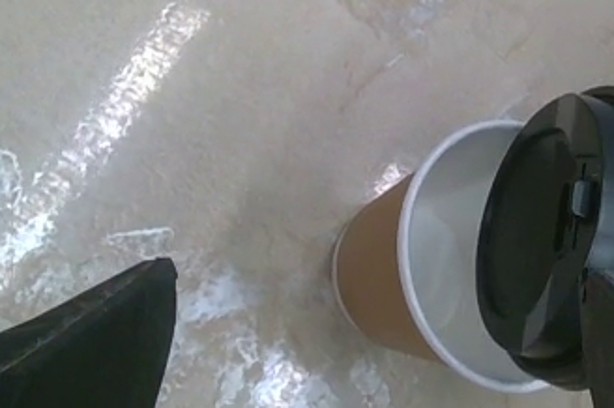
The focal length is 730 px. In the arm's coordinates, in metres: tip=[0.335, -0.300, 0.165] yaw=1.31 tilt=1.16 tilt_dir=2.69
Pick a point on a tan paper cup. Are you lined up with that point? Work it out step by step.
Tan paper cup: at (437, 225)
Where the gripper would land if lowered vertically: (227, 321)
Error right in the picture ~ 0.091 m
Error up in the picture ~ 0.045 m
Picture right, in the arm's axes = (cos(yaw), sin(yaw)) = (cos(1.31), sin(1.31)) = (0.258, 0.966)
Picture up, in the arm's axes = (-sin(yaw), cos(yaw)) = (-0.966, 0.258)
Move = error right * picture right + error up * picture up = 0.091 * (0.258, 0.966) + 0.045 * (-0.966, 0.258) = (-0.020, 0.100) m
New position = tip + move = (0.335, -0.300) + (-0.020, 0.100) = (0.315, -0.200) m
Distance to move = sqrt((-0.020)**2 + 0.100**2) = 0.102 m
Lined up (within 0.02 m)? 0.102 >= 0.02, so no
